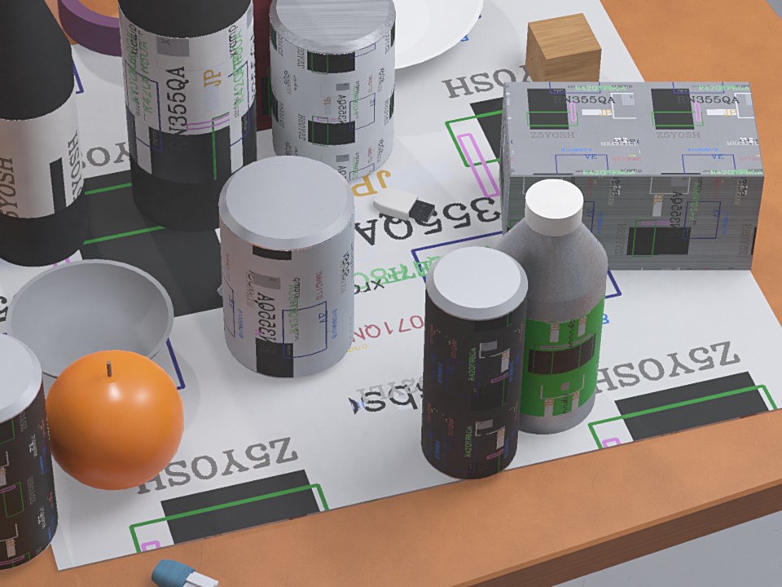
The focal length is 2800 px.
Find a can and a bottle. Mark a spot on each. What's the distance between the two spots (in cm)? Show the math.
Can: pixel (287, 266), depth ≈ 151.2 cm
Bottle: pixel (558, 307), depth ≈ 148.2 cm
Gap in the image plane ≈ 14.6 cm
Depth gap = 151.2 - 148.2 = 3.0 cm
Straight-line distance = √(gap in the image plane² + depth gap²) = √(14.6² + 3.0²) = 14.9 cm
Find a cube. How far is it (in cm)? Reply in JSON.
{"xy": [563, 50], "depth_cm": 172.8}
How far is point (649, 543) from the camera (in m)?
1.52
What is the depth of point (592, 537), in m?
1.50
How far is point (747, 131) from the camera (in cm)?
161.7
